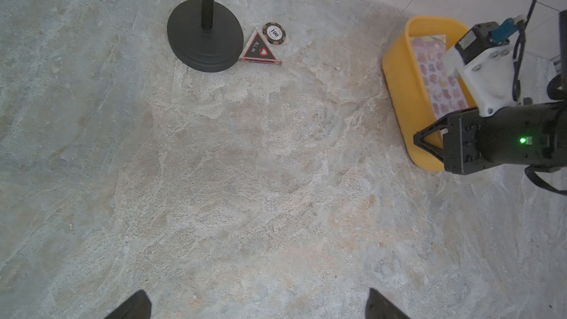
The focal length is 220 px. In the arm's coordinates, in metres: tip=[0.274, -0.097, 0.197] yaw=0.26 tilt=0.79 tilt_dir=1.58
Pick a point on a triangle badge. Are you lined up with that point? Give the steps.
Triangle badge: pixel (257, 51)
Where the gripper would land, going straight down: (223, 259)
Offset right in the image ≈ 0.038 m
Offset up in the image ≈ 0.283 m
Image right, in the arm's axes = (cos(yaw), sin(yaw)) = (cos(0.26), sin(0.26)) = (0.966, 0.257)
Image up, in the arm's axes = (-sin(yaw), cos(yaw)) = (-0.257, 0.966)
Move = offset right * image right + offset up * image up = 0.038 * (0.966, 0.257) + 0.283 * (-0.257, 0.966) = (-0.036, 0.283) m
New position = tip + move = (0.274, -0.097) + (-0.036, 0.283) = (0.238, 0.186) m
Distance to move = sqrt((-0.036)^2 + 0.283^2) = 0.285 m
Lined up (within 0.02 m)? 0.285 >= 0.02, so no
